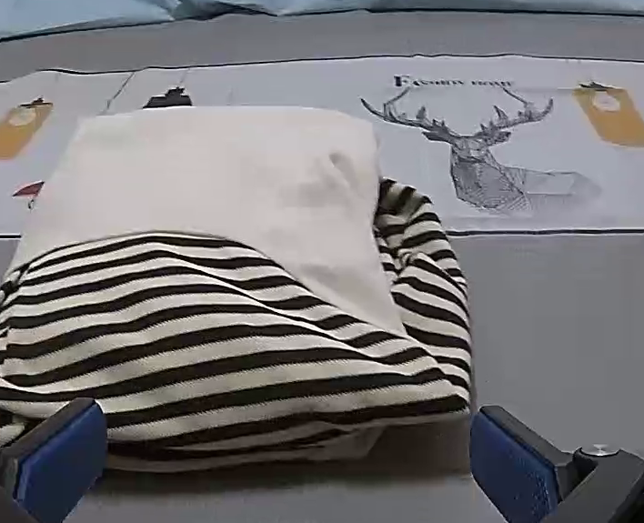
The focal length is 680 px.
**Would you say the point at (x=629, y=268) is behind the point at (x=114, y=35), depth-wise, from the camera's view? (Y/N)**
N

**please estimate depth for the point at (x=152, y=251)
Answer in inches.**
14.6 inches

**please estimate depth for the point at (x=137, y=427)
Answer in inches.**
12.4 inches

